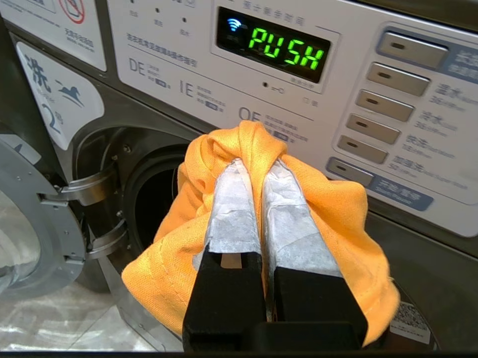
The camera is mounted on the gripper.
How long is the panel display?
Answer:
69 millimeters
Would you mind estimating how wide the panel display is?
Answer:
23 millimeters
What's the distance from my viewpoint to the panel display?
Answer:
179 millimeters
